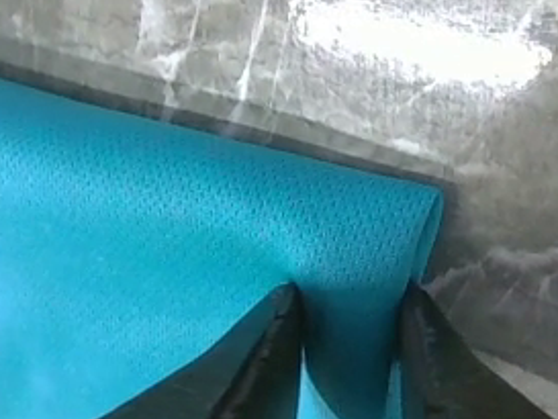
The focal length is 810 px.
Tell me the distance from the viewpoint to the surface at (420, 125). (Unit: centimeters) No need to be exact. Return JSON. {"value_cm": 13}
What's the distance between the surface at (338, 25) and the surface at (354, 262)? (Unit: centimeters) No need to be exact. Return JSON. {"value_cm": 4}
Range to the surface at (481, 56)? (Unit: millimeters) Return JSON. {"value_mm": 119}
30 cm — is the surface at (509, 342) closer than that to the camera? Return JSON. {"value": true}
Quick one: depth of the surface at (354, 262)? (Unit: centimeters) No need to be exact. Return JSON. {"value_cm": 14}
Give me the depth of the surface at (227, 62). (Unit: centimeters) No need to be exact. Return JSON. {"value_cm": 15}
